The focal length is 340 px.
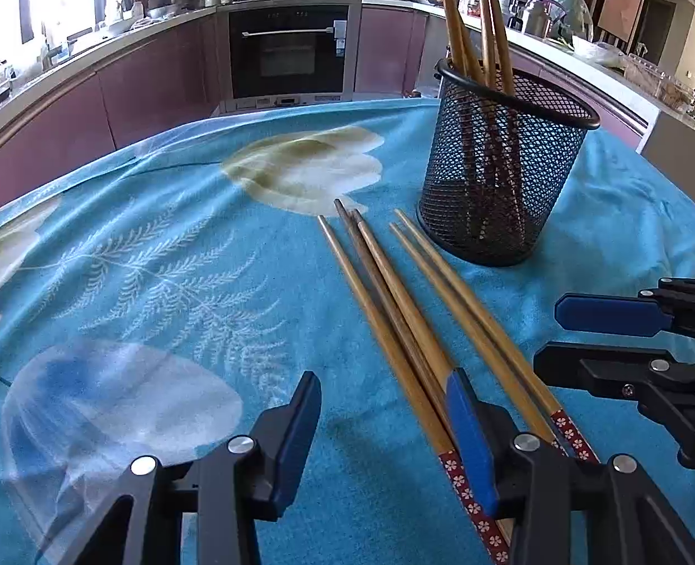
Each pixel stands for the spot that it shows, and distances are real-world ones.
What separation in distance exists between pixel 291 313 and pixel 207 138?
0.198 meters

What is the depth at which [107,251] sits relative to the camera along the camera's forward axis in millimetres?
179

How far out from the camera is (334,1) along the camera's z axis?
1611 millimetres

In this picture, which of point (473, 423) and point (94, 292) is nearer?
point (473, 423)

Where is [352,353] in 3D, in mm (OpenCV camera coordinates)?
(2, 31, 147)

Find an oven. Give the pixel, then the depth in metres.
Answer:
(290,52), 1.872 metres

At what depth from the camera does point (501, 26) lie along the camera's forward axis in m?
0.146

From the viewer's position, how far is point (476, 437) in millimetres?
79

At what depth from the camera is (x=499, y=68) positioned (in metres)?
0.159

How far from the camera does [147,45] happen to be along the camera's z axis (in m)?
0.916

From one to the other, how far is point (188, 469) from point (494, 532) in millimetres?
107

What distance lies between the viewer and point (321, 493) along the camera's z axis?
0.107 metres

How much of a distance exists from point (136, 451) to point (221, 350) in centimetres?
6.1

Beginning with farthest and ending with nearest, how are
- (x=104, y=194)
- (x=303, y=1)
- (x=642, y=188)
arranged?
(x=303, y=1) → (x=642, y=188) → (x=104, y=194)

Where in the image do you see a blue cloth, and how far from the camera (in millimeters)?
(157, 277), 170 millimeters

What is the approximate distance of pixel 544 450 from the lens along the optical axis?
6.5 cm

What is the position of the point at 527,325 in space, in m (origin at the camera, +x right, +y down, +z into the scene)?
(0.091, 0.022, 0.157)

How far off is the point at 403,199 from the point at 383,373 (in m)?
0.126

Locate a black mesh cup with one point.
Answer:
[504,177]

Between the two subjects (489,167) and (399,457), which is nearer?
(399,457)
